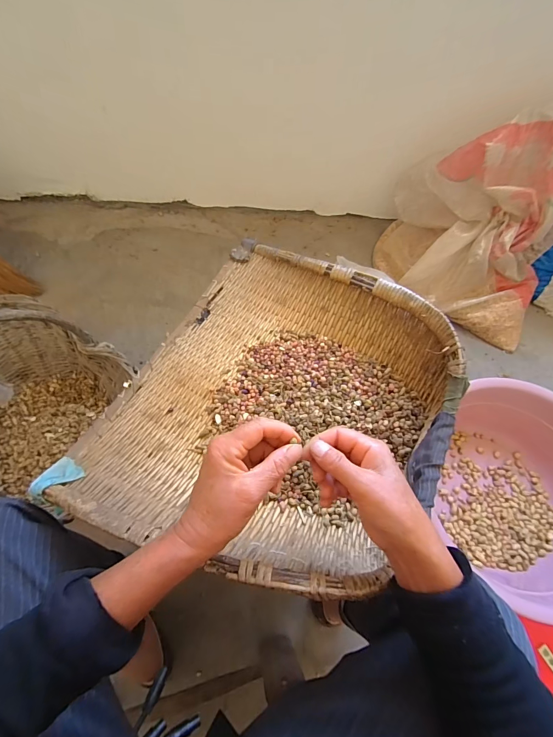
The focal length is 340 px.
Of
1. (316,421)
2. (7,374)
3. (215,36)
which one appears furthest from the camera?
(215,36)

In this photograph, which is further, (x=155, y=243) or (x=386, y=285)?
(x=155, y=243)

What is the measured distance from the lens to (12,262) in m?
1.047

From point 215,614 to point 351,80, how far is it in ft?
4.922

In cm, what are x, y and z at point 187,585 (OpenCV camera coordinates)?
(-18.6, 45.3, 70.3)

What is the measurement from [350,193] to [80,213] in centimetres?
95.0

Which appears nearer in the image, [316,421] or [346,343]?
[316,421]

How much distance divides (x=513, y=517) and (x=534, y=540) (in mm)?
56

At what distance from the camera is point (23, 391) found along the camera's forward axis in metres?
0.857

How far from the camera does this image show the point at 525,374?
97.3 cm

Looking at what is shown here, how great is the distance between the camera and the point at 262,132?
1145mm

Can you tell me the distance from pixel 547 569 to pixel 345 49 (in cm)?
148.1

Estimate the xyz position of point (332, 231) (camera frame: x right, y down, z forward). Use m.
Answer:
(0.201, -0.493, 1.214)

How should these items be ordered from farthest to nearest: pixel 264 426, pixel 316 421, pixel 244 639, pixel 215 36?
pixel 215 36 → pixel 244 639 → pixel 316 421 → pixel 264 426

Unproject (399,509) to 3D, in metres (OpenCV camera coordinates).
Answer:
(0.099, 0.113, 0.270)

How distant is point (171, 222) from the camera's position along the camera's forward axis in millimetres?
1184

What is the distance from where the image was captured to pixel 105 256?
3.626 feet

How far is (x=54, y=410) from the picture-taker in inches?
31.74

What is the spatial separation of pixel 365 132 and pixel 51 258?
43.08 inches

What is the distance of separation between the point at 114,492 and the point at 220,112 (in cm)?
122.7

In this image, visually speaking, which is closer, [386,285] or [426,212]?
[386,285]

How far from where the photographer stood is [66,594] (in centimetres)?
25.2

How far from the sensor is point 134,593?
0.252m
